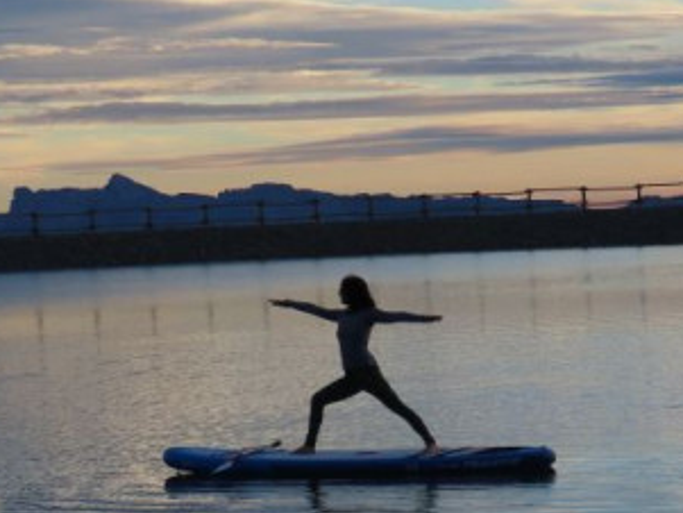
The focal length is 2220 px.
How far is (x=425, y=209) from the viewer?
7985cm

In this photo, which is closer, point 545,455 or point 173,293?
point 545,455

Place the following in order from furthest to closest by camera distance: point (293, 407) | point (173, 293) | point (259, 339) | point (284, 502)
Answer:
point (173, 293) → point (259, 339) → point (293, 407) → point (284, 502)

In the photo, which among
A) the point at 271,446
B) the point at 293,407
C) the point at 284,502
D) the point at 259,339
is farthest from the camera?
the point at 259,339

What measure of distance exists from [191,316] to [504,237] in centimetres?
3710

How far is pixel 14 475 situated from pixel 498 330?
53.0ft

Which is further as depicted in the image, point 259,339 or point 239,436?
point 259,339

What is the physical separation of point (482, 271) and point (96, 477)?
42246mm

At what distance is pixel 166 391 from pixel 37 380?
3.53 m

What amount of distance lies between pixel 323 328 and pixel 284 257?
39.8 metres

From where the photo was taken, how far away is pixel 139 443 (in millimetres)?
20708

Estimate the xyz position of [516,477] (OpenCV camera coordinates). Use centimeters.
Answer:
(132, 168, 1673)

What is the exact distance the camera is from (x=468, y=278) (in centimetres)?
5516

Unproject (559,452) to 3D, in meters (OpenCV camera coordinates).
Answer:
(1.80, 1.62, 18.23)

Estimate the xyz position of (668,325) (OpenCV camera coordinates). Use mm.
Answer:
(4950, 1048, 33391)

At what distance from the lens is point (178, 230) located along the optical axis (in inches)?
3152

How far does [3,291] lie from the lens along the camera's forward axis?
6274 cm

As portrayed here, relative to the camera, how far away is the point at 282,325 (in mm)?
38980

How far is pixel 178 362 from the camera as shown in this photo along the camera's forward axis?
3087 cm

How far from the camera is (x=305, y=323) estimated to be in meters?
39.9

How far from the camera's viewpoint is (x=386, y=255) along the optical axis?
77830 mm

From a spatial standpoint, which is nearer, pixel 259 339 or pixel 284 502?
pixel 284 502

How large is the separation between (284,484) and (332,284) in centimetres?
3531
